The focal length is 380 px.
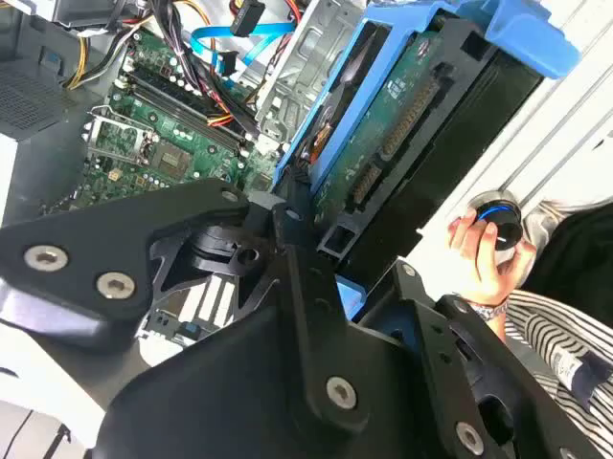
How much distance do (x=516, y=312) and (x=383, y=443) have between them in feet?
2.985

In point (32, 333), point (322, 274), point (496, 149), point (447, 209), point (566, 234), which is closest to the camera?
point (32, 333)

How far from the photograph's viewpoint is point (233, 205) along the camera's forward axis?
10.5cm

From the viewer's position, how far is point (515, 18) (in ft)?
0.279

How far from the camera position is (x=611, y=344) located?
0.662 meters

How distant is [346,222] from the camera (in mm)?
119

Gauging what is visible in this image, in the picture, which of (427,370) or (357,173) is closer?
(427,370)

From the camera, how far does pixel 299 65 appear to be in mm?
279

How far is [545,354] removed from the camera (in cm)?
73.1

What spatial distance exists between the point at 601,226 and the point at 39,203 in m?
0.910

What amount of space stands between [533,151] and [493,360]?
1.480 feet

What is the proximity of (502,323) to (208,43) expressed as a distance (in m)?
0.540

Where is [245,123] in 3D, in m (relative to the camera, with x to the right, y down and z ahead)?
(-0.056, -0.100, 0.363)

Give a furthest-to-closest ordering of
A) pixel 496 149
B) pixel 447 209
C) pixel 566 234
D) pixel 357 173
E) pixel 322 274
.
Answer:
pixel 566 234 > pixel 447 209 > pixel 496 149 > pixel 357 173 > pixel 322 274

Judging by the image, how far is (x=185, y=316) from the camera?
0.474m

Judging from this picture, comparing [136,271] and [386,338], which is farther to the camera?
[386,338]

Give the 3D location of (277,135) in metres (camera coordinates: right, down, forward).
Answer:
(-0.022, -0.074, 0.304)

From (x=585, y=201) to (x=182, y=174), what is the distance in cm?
71.6

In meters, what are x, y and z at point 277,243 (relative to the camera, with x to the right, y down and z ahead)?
(-0.008, 0.004, 0.107)

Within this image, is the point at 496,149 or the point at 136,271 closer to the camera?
the point at 136,271

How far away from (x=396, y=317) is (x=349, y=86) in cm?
10.6

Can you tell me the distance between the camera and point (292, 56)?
278 millimetres

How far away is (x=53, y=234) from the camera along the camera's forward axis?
6.8cm
